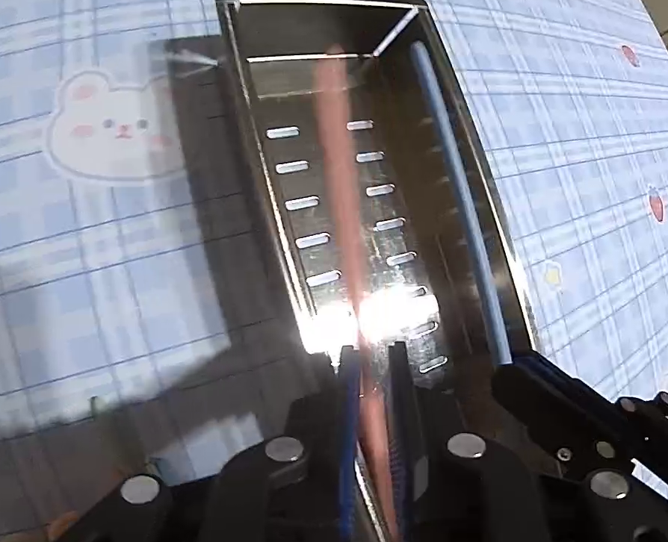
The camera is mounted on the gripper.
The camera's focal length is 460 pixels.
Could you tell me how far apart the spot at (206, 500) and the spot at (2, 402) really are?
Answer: 11.4 cm
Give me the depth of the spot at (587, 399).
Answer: 14.0 cm
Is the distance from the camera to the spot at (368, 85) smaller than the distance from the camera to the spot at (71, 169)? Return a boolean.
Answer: False
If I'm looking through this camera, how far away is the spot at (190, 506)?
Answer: 7.0 cm
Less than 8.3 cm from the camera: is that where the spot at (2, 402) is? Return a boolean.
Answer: False
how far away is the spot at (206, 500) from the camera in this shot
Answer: 7.2 cm
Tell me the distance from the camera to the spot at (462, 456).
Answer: 7.6 cm
